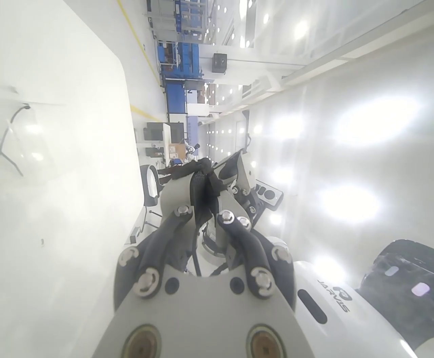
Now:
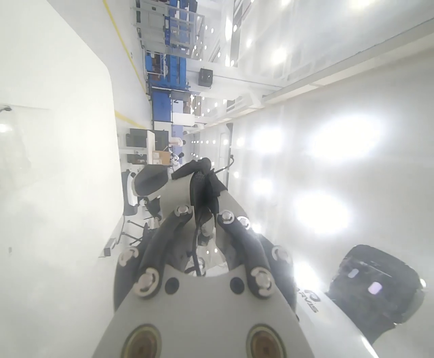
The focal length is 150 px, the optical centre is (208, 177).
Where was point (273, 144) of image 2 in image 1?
[294, 130]
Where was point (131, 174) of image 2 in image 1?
[149, 167]
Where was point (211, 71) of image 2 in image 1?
[225, 55]
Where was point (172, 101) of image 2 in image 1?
[186, 91]
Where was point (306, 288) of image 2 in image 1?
[334, 285]
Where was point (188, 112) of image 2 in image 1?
[203, 102]
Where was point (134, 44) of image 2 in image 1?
[146, 35]
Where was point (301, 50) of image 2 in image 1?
[328, 18]
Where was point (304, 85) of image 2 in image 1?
[331, 60]
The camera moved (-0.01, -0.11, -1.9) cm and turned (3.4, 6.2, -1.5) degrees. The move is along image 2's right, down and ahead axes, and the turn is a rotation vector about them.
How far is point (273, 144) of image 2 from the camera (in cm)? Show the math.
Match in image 1: (294, 130)
Lens distortion: small
Without the rotation = (294, 130) rotated by (-3.4, -6.2, 1.5) degrees = (273, 144)
Shift in x = 273 - 273 = 0 px, too small to triangulate
Estimated depth ≈ 479.0 cm
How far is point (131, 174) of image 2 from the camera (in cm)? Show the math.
Match in image 1: (149, 167)
Lens distortion: small
Without the rotation = (149, 167) rotated by (-3.4, -6.2, 1.5) degrees = (130, 174)
Shift in x = 130 - 131 = -1 px, too small to triangulate
Estimated depth ≈ 245.0 cm
